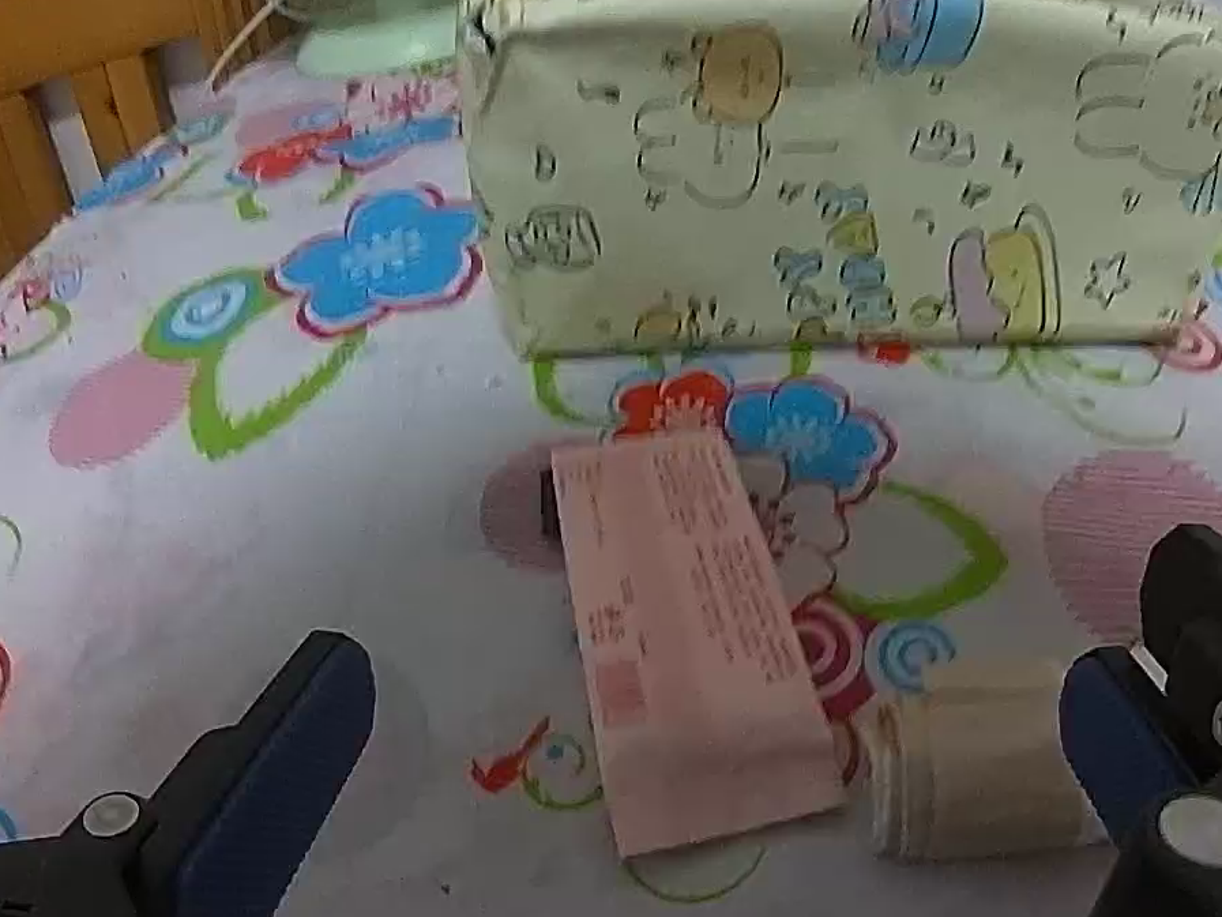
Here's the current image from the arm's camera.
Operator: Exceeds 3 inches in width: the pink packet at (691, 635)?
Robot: no
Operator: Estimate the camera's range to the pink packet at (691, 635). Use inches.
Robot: 5.7 inches
